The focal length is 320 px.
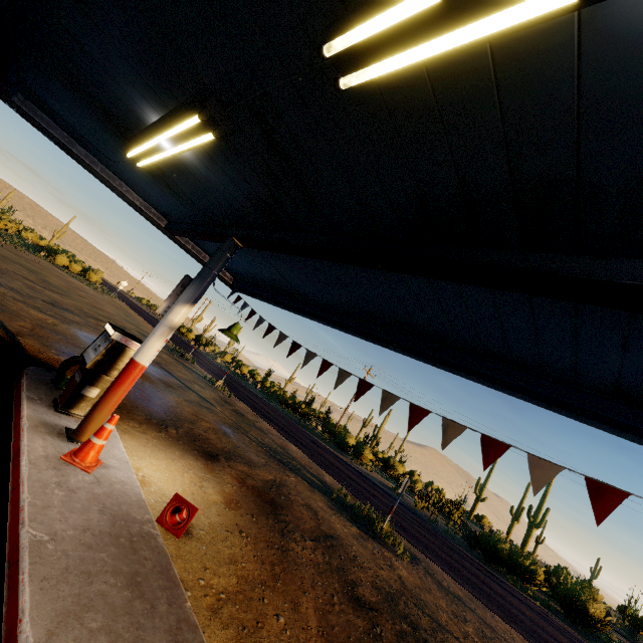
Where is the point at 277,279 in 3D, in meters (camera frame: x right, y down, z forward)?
(-0.96, -0.92, 7.07)

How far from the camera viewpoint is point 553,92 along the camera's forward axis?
149 cm

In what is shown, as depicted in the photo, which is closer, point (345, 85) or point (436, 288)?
point (345, 85)

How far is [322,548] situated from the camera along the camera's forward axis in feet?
21.7

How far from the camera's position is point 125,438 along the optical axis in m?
6.23

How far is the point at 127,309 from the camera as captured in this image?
35.5 metres

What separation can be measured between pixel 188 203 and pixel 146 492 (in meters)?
4.94

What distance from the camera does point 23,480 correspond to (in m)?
3.44

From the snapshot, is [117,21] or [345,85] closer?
[345,85]

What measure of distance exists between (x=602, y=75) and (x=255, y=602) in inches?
226

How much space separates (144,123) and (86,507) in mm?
4701

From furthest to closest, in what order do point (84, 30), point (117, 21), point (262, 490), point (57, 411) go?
point (262, 490)
point (57, 411)
point (84, 30)
point (117, 21)

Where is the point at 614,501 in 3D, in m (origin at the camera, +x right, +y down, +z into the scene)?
(2.79, 1.72, 3.06)

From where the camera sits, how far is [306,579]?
17.3 ft

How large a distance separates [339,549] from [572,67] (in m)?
8.31

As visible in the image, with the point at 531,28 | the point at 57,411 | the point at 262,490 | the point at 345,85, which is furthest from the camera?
the point at 262,490

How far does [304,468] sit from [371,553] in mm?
4737

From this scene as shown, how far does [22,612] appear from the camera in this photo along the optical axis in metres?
2.31

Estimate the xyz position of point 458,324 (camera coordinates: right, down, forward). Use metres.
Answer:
(1.71, 0.03, 4.02)

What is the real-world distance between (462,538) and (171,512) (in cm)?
2106

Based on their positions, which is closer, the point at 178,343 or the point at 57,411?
the point at 57,411

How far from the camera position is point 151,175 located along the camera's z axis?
5.80 meters

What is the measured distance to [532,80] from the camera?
1492 millimetres
